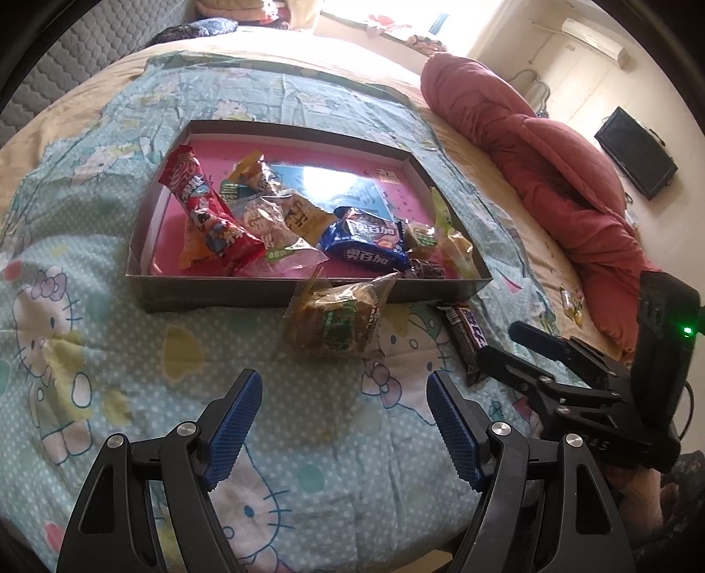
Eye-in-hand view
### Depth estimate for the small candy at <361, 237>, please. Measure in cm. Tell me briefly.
20.3 centimeters.

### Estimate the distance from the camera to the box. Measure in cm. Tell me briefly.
Depth: 13.3 centimeters.

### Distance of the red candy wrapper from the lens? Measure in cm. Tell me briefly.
It's 14.7 centimeters away.

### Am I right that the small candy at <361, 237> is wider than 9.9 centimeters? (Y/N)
N.

